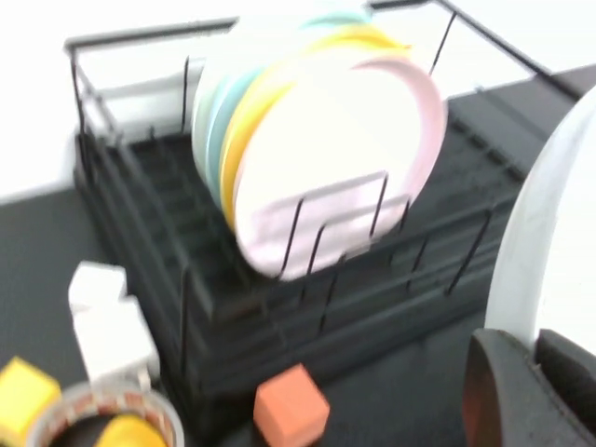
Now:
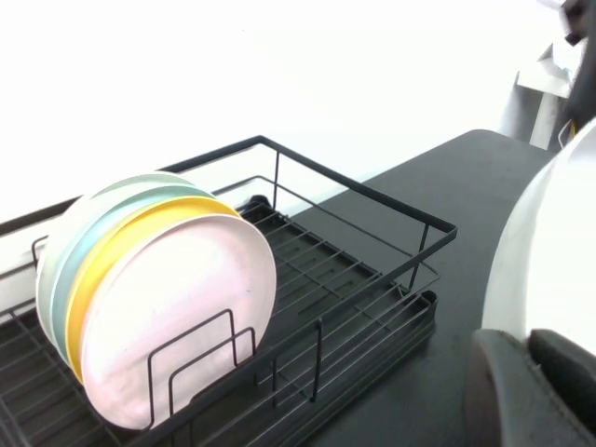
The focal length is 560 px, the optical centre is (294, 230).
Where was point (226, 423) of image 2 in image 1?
[351, 292]
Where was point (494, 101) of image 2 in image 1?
out of view
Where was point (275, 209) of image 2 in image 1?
hidden
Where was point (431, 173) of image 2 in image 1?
out of view
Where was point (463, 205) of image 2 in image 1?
out of view
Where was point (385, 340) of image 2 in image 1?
hidden
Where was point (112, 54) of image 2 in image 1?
out of view
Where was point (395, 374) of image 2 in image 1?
hidden
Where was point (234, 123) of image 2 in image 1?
out of view
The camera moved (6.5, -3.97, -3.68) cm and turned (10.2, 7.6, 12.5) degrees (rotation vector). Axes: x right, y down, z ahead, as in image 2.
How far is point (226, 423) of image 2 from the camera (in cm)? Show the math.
In image 1: (351, 292)
Lens distortion: small
Without the rotation = (351, 292) rotated by (-10.2, -7.6, -12.5) degrees = (301, 388)
Disparity in x = 301 - 226 = 75 px
Pixels from centre = 301 - 294 = 7 px
Depth = (focal length · move right - pixels from centre · move ahead) / disparity = (560 · 6.5 - 7 · (-3.68)) / 75 = (3640 - (-25.76)) / 75 = 3665.76 / 75 = 48.9 cm
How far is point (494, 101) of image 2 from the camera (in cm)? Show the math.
In image 1: out of view, so can't triangulate
Depth by eye ≈ 122.0 cm
